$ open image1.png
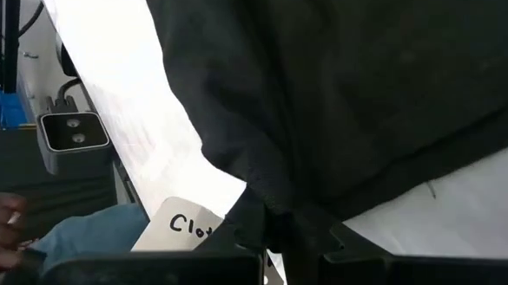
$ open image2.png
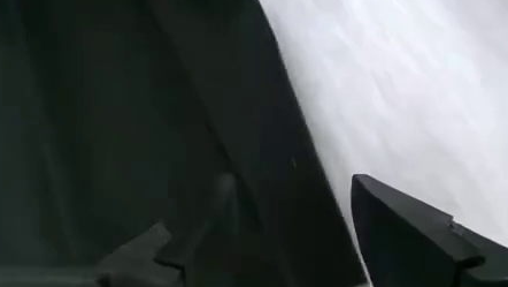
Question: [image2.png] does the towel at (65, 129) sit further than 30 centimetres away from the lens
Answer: no

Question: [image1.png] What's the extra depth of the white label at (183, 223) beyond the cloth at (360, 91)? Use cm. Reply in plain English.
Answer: Something like 2.6 centimetres.

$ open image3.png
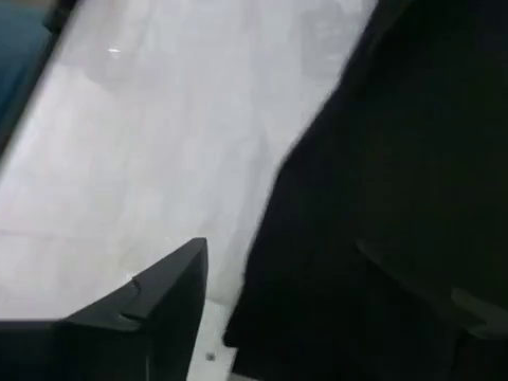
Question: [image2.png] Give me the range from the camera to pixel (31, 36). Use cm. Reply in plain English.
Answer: Looks like 21.1 centimetres.

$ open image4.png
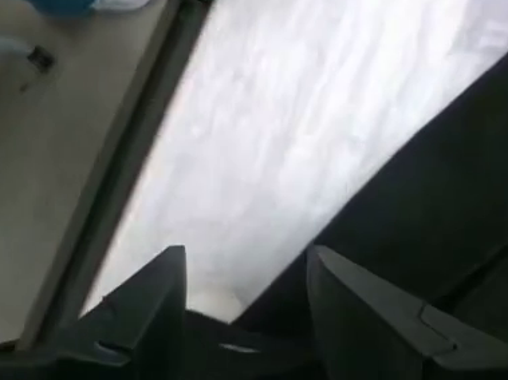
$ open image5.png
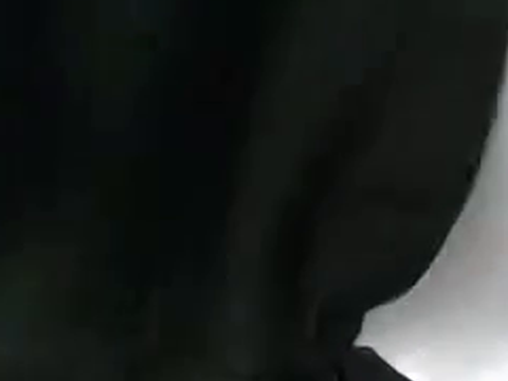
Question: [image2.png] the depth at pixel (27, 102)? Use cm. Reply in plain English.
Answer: 20.2 centimetres from the camera.

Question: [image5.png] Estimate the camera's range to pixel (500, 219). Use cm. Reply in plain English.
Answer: About 11.7 centimetres from the camera.

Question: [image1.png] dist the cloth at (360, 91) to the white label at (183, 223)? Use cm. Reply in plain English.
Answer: That's roughly 8.9 centimetres.

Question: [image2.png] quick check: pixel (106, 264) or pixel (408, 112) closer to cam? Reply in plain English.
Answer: Pixel (106, 264) is closer.

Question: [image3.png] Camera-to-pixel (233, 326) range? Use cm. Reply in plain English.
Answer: 12.3 centimetres, roughly.

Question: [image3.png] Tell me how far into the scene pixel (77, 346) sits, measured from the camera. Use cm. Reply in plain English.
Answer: Approximately 3.7 centimetres.

